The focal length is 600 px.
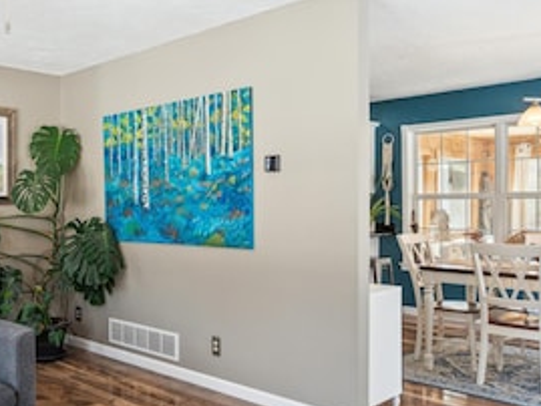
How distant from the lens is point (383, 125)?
7504 mm

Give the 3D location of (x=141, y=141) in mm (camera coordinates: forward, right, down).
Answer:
(4575, -1011, -477)

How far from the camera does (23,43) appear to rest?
4135mm

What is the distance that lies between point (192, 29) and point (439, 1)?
1526 millimetres

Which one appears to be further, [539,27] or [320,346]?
[539,27]

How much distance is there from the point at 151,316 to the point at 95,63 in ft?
7.03

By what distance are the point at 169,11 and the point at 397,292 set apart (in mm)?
2244

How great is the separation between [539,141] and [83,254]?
15.1 feet

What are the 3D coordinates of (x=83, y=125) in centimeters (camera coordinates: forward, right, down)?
(505, -164, -68)

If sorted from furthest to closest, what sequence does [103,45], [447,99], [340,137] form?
[447,99], [103,45], [340,137]

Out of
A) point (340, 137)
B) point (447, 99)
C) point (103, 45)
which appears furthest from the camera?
point (447, 99)

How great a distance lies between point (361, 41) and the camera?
3.53 meters

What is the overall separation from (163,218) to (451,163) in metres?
3.84

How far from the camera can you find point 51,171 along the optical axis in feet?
15.7

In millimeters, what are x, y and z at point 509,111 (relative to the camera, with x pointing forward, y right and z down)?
(6656, 2283, -913)

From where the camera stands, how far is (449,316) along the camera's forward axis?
4.96 metres

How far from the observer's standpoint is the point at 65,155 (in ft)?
16.0

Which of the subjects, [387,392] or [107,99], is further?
[107,99]

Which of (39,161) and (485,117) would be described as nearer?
(39,161)

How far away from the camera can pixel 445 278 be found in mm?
4825

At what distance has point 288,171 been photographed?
3.80 metres

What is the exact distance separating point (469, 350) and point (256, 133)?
2758 millimetres

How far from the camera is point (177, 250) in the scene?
441 cm
